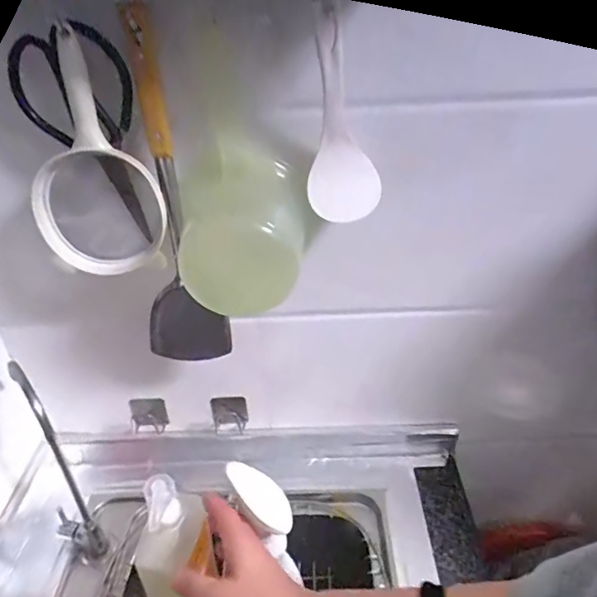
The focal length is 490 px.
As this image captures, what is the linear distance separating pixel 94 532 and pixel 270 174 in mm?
482

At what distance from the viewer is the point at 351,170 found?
48.0cm

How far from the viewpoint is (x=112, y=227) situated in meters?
0.491

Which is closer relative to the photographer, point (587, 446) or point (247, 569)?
point (247, 569)

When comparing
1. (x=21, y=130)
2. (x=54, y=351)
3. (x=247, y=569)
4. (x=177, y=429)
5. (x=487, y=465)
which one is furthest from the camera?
(x=487, y=465)

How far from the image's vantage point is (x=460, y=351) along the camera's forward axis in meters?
0.656

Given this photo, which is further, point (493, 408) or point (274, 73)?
point (493, 408)

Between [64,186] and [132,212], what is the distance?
65mm

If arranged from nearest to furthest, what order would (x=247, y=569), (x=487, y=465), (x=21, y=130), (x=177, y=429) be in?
(x=247, y=569), (x=21, y=130), (x=177, y=429), (x=487, y=465)

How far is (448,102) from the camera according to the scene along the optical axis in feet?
1.483

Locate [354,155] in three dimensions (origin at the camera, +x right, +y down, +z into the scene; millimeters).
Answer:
(53, -135, 465)

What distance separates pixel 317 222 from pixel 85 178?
0.223 metres

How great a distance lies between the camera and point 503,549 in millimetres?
590

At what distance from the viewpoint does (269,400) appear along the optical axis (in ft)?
2.240

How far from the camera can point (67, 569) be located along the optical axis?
61.0cm

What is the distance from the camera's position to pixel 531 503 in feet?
2.577

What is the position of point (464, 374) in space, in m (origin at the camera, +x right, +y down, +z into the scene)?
(0.230, 0.105, 0.683)

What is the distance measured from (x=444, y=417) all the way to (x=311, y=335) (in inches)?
9.82

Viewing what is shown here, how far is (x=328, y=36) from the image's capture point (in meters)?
0.398

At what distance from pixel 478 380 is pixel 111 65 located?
58.5 cm

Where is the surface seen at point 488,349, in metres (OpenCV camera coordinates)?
(0.254, 0.068, 0.660)

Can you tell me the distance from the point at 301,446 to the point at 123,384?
0.859 feet

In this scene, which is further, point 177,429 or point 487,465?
point 487,465
